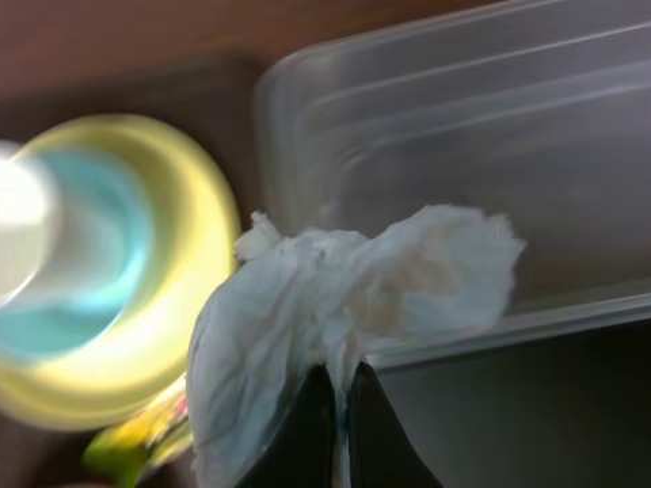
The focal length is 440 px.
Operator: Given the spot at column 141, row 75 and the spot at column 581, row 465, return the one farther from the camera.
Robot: spot at column 141, row 75
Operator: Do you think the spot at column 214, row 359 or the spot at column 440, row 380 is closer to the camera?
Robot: spot at column 214, row 359
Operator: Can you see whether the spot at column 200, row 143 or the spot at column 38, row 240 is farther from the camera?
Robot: spot at column 200, row 143
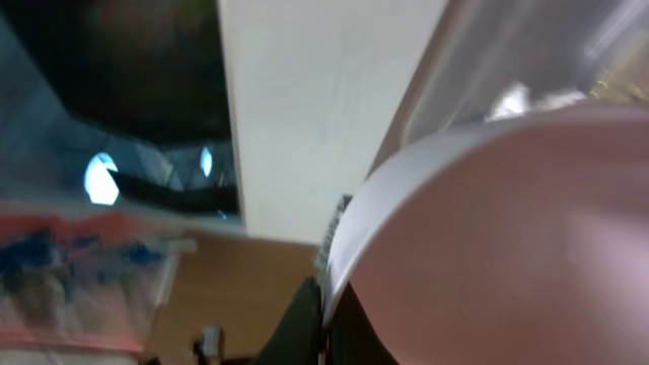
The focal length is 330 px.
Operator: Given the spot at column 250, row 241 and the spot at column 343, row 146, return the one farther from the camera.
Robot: spot at column 250, row 241
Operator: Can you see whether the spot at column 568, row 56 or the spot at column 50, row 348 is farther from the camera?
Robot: spot at column 50, row 348
